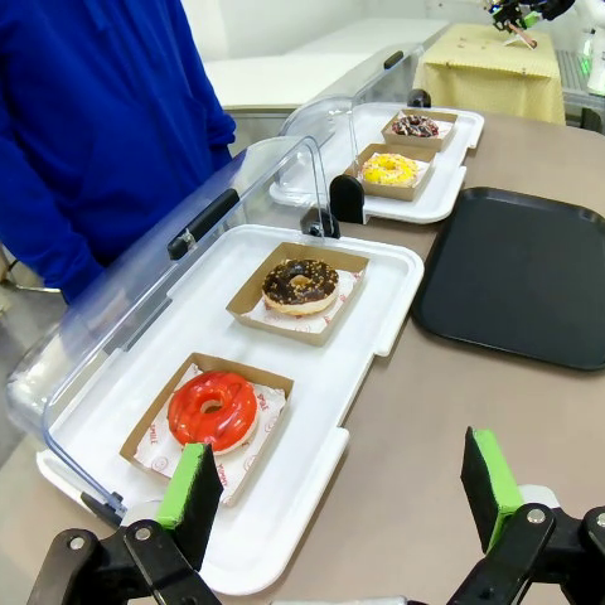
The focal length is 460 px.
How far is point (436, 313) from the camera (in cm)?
53.4
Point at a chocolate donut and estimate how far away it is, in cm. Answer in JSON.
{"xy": [300, 286], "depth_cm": 56.0}
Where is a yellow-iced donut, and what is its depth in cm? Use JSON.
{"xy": [385, 169], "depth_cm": 73.9}
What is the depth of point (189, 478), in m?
0.114
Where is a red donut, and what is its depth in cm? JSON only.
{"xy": [213, 409], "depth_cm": 43.9}
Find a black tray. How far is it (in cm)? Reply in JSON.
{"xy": [522, 277], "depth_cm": 55.7}
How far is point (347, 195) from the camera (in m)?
0.670
